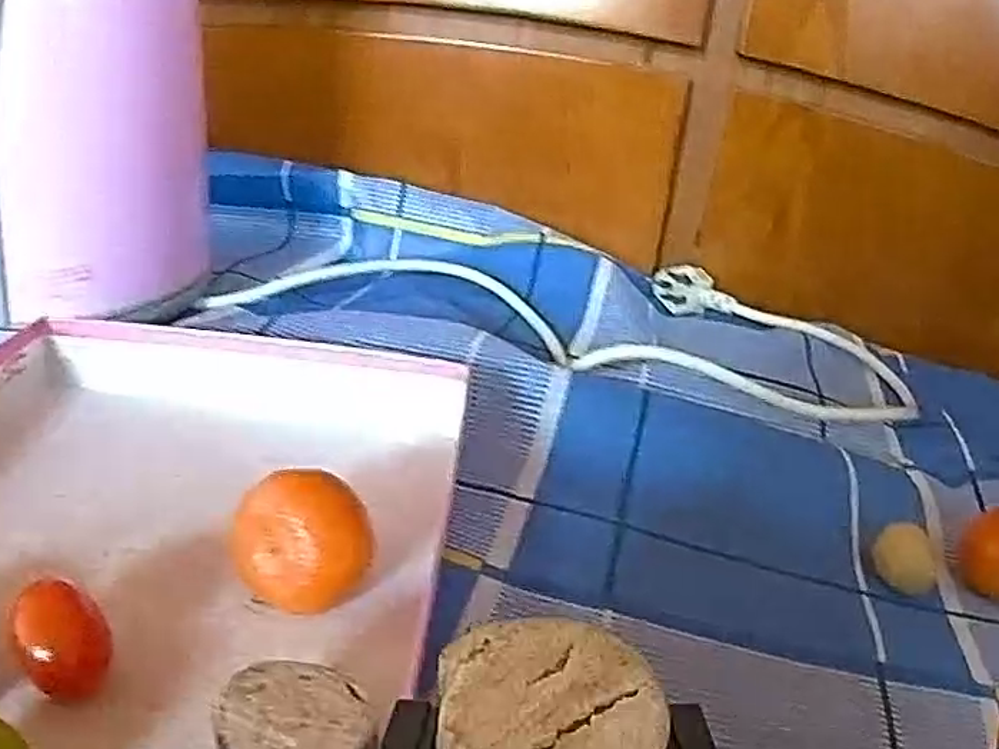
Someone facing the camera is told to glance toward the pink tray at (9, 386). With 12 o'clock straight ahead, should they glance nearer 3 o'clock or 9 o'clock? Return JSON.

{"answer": "3 o'clock"}

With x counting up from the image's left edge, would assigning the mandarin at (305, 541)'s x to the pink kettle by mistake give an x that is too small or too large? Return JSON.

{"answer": "too large"}

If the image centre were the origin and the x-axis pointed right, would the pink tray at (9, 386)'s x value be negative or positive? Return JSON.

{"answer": "negative"}

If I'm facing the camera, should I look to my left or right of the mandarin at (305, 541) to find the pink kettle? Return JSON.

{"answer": "right"}

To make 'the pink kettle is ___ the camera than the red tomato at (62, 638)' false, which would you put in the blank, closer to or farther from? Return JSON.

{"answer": "closer to"}

